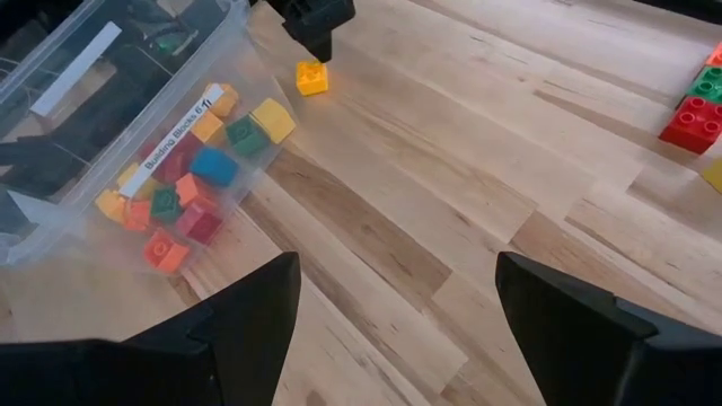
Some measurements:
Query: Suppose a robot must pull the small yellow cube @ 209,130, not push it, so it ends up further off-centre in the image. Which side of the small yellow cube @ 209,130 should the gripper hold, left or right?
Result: left
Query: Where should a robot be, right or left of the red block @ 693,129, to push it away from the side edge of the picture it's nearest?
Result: right
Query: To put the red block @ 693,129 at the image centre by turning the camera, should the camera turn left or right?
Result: right
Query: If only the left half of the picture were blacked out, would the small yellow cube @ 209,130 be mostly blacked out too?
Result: yes
